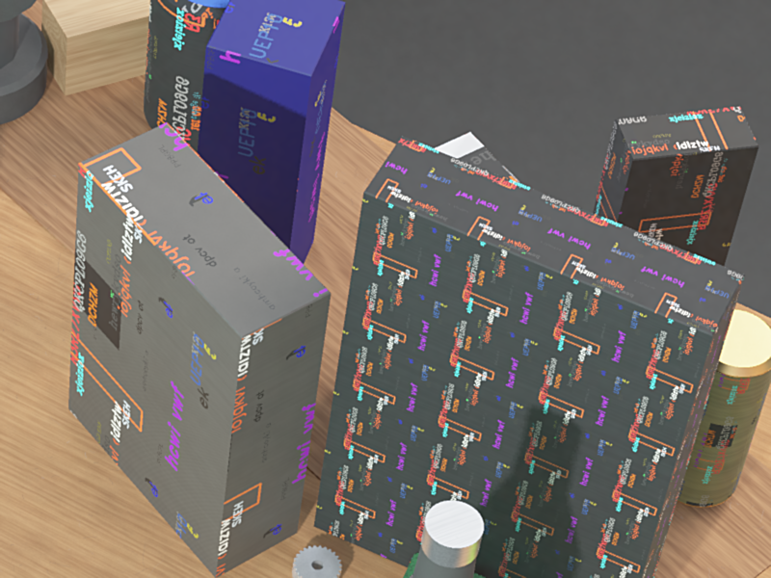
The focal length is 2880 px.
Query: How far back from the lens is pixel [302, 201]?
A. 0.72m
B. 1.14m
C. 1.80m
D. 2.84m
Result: C. 1.80m
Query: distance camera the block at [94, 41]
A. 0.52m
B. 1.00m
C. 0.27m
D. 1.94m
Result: D. 1.94m
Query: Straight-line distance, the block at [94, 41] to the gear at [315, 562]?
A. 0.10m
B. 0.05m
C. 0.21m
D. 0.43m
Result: D. 0.43m
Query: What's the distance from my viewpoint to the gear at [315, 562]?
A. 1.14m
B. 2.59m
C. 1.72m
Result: C. 1.72m
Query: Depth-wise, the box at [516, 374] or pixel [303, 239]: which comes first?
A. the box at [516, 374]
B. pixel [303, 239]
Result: A. the box at [516, 374]
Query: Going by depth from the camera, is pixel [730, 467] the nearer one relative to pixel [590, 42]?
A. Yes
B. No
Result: A. Yes
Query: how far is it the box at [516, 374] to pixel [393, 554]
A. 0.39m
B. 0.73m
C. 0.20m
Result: C. 0.20m
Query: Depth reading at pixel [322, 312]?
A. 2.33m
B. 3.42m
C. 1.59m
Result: C. 1.59m
